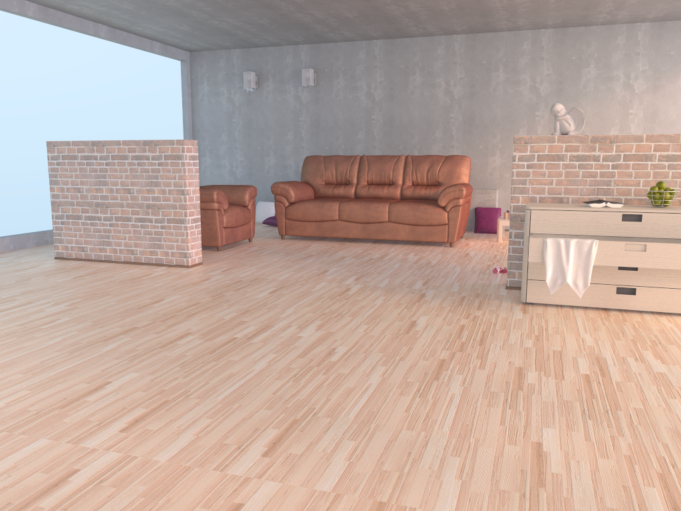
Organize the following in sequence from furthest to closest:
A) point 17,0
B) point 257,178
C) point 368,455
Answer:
point 257,178
point 17,0
point 368,455

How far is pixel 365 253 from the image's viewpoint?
18.9 ft

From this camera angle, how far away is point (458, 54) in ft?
24.6

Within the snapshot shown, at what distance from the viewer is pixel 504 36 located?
287 inches

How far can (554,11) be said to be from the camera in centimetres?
631

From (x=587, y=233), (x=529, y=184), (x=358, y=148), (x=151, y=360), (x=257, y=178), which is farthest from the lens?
(x=257, y=178)

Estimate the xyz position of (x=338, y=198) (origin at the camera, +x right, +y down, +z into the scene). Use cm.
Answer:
(-2, -66, 689)

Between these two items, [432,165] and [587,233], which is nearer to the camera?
[587,233]

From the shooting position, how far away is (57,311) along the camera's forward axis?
3.52 meters

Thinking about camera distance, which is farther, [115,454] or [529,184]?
[529,184]

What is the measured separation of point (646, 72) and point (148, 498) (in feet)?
23.7

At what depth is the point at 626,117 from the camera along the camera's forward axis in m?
7.00

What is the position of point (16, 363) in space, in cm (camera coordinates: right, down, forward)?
(-143, 48, 260)

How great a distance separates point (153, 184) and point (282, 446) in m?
3.58

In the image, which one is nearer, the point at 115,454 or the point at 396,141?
the point at 115,454

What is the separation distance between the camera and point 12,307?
3.59m

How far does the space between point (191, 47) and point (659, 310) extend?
7083mm

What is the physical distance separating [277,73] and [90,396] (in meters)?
6.79

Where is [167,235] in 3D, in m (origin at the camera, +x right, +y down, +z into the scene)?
(-1.46, -0.17, 4.97)

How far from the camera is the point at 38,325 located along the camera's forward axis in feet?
10.5

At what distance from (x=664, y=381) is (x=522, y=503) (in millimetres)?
1212

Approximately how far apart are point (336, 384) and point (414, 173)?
15.8 feet

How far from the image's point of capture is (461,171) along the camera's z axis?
264 inches
